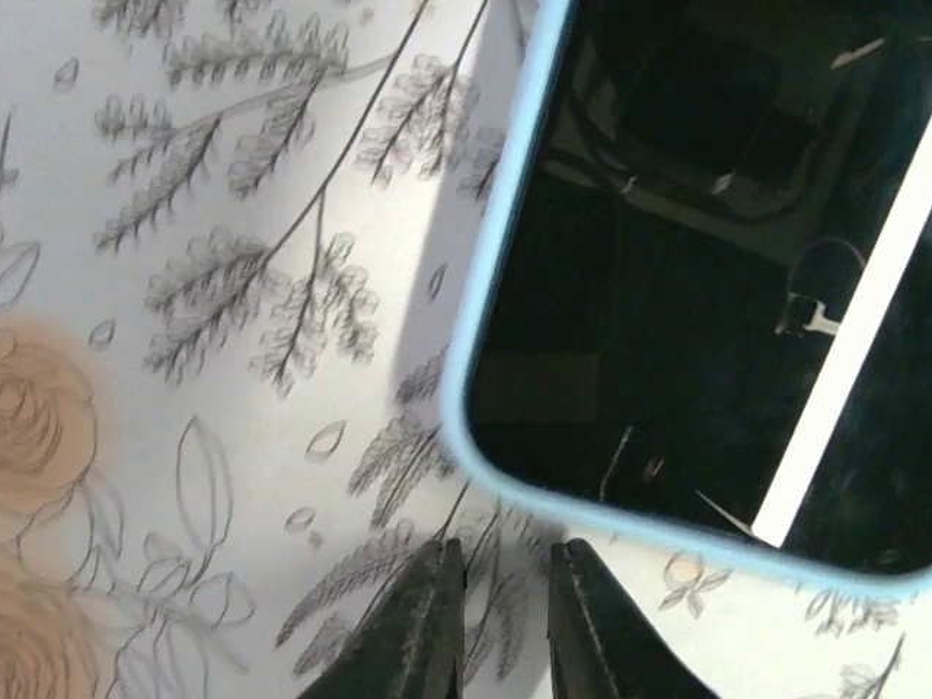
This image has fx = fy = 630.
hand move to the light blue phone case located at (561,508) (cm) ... 0.8 to the right / 1.2 up / 0.1 forward
